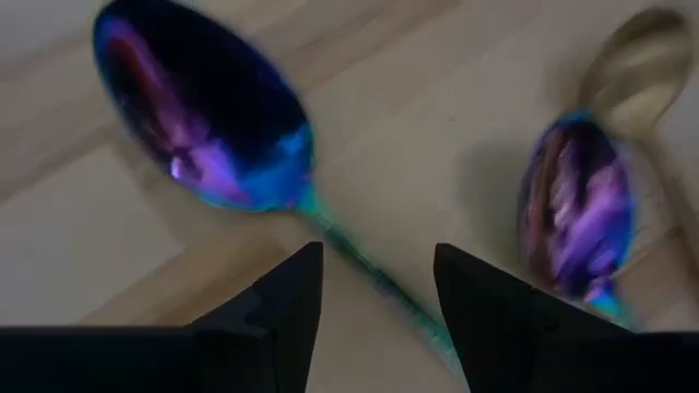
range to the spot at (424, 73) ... 12 centimetres
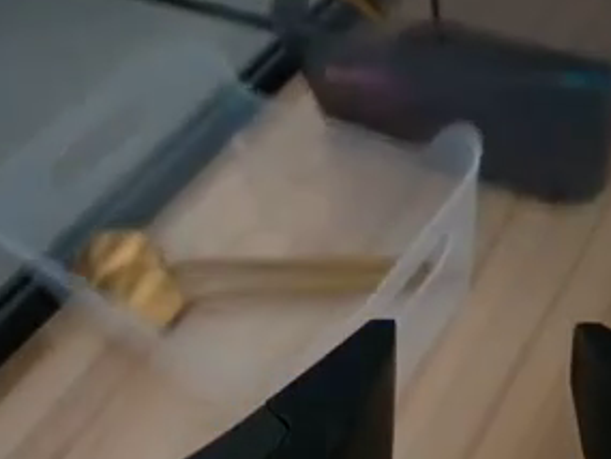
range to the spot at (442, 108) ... 34 centimetres
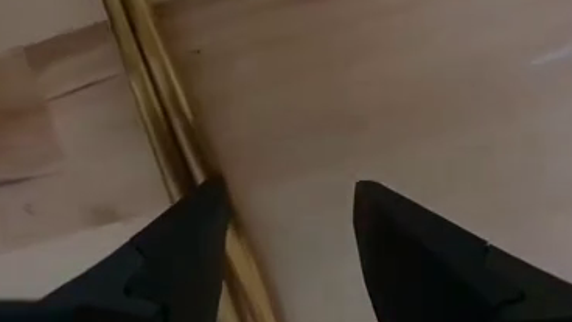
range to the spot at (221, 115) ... 11 centimetres
